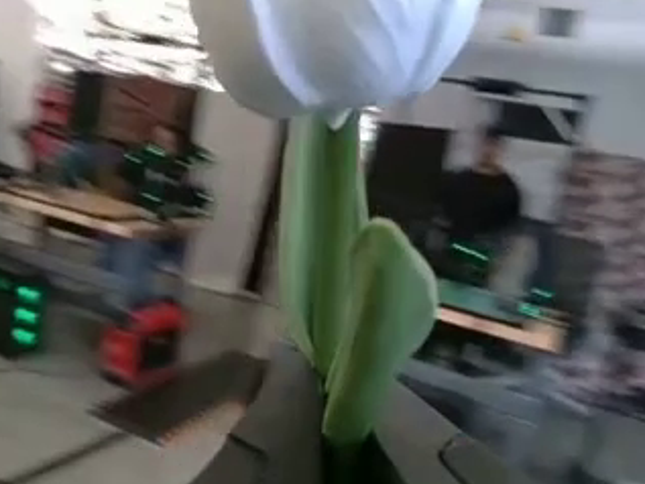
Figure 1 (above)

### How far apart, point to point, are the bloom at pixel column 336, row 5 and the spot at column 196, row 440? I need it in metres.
3.10 meters.

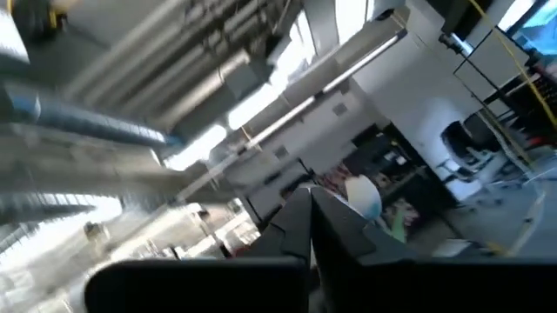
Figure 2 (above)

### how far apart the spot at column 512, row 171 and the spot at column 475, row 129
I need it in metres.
0.67 meters.

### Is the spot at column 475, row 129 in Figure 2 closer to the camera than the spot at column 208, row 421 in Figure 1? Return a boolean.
False

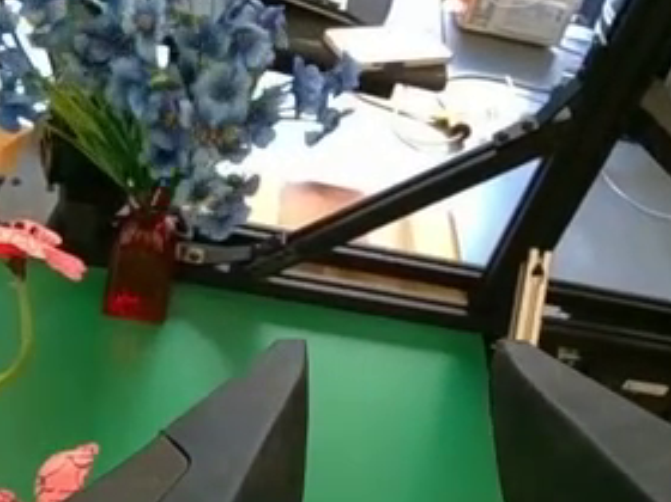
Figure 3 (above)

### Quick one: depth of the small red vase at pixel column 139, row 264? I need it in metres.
0.61 meters.

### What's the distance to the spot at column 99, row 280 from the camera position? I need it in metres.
0.66 meters.

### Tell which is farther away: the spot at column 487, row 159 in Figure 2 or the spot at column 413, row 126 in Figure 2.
The spot at column 413, row 126 in Figure 2.

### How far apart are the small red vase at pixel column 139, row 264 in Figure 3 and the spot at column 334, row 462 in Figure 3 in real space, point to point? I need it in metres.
0.21 meters.

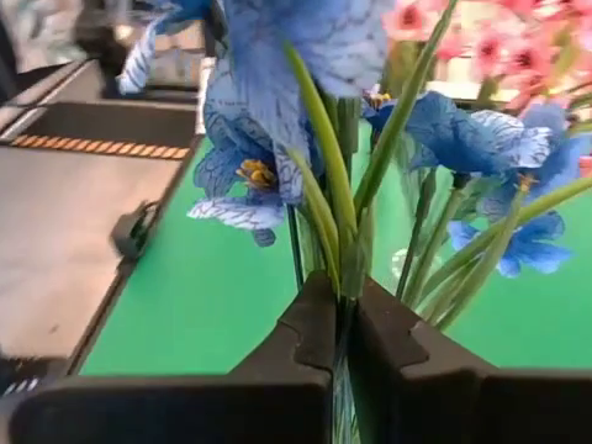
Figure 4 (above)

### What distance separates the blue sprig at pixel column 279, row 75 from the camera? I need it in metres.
0.10 meters.

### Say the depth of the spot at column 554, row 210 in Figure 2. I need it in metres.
2.33 meters.

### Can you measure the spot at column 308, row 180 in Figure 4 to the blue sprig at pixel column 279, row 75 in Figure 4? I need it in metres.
0.03 meters.

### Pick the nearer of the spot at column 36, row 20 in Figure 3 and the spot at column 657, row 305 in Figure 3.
The spot at column 36, row 20 in Figure 3.

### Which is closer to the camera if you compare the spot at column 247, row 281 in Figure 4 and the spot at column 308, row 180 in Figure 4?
The spot at column 308, row 180 in Figure 4.

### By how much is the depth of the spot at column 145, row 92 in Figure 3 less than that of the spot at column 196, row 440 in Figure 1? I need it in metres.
2.54 meters.

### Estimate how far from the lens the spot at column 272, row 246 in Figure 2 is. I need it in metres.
0.06 meters.

